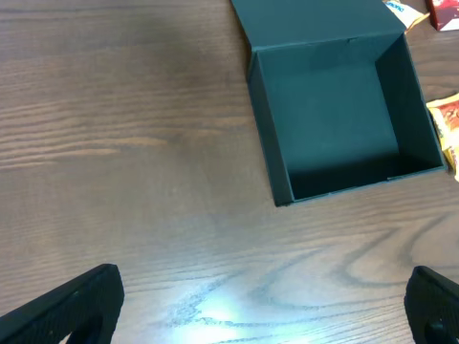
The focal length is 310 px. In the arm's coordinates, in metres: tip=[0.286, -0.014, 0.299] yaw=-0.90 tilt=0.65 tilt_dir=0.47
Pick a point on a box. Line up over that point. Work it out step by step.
Box: at (347, 132)
Going straight down, the gripper lands at: (224, 241)
Gap right in the image ≈ 0.170 m
Gap up in the image ≈ 0.152 m
Image right, in the arm's axes = (cos(yaw), sin(yaw)) = (cos(-0.90), sin(-0.90)) = (0.622, -0.783)
Image up, in the arm's axes = (-sin(yaw), cos(yaw)) = (0.783, 0.622)
Move = gap right × image right + gap up × image up = 0.170 × (0.622, -0.783) + 0.152 × (0.783, 0.622) = (0.225, -0.039) m
New position = tip + move = (0.286, -0.014) + (0.225, -0.039) = (0.511, -0.053) m
Length of the move = √(0.225² + (-0.039)²) = 0.228 m
Already lined up (within 0.02 m)? 0.228 ≥ 0.02, so no
